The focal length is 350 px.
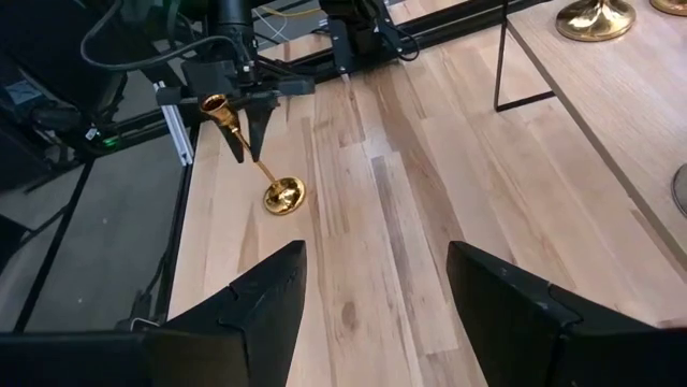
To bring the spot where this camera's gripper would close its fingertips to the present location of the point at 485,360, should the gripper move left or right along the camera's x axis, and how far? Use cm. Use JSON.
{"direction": "right", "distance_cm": 2.2}

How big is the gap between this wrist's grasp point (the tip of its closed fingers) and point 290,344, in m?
0.039

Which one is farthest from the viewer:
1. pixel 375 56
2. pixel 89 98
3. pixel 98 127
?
pixel 89 98

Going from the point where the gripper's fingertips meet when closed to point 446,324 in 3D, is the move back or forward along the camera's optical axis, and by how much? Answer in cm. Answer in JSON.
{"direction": "forward", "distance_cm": 25.8}

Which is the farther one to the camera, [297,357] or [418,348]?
[297,357]

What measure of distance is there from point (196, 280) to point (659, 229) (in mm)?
504

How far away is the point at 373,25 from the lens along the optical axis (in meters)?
0.603

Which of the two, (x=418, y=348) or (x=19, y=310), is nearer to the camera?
(x=418, y=348)

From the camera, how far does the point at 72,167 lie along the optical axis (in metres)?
2.310

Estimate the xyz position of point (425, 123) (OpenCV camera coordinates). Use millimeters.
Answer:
(116, -108, 534)

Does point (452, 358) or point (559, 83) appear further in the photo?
point (452, 358)

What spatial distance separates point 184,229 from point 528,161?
0.514 metres

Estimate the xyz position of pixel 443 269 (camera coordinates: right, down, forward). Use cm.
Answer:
(10.8, 8.8, 40.1)

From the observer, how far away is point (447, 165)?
18.88 inches

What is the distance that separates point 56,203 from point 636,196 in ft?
9.051

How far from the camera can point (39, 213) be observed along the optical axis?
6.928 feet

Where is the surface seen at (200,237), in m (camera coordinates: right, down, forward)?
(-0.229, 0.067, 0.528)

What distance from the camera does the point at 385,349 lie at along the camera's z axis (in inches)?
14.52

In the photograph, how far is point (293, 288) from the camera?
0.087m

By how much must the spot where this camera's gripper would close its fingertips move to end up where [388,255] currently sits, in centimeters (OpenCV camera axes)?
(3.6, 5.8, 32.0)

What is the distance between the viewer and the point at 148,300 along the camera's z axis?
0.460 metres

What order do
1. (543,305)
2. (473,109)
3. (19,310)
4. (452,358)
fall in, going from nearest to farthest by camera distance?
(543,305) < (452,358) < (473,109) < (19,310)

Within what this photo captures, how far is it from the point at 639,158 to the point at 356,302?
29.9cm

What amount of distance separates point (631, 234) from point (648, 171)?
0.500ft

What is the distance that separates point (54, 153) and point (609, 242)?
123.98 inches

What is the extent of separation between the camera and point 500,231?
40.7 cm

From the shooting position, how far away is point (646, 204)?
0.788ft
